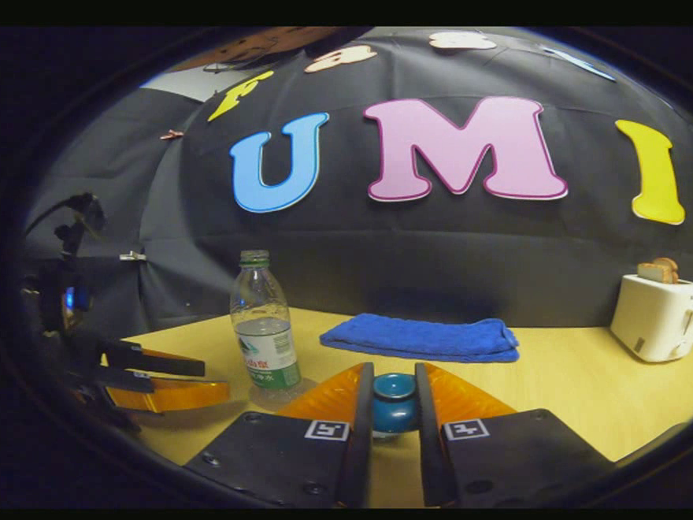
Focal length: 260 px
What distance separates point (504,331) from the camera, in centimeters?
37.0 cm

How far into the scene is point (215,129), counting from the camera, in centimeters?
72.1 cm

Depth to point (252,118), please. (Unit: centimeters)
64.3 cm

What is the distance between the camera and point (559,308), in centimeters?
36.3 cm

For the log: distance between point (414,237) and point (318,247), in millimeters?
236 mm

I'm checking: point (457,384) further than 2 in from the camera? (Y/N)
Y

